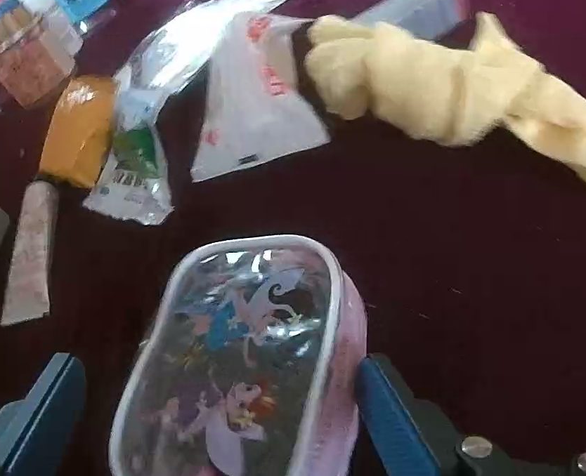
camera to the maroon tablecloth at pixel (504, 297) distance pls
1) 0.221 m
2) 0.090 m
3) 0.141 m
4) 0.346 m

3

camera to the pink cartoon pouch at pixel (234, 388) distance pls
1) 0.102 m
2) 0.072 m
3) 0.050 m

1

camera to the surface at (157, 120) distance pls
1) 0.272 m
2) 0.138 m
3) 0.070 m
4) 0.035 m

1

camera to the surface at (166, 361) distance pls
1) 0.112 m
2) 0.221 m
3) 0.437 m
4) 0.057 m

1

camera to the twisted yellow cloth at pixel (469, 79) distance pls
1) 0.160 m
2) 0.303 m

1

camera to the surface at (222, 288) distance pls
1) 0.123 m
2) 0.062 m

1

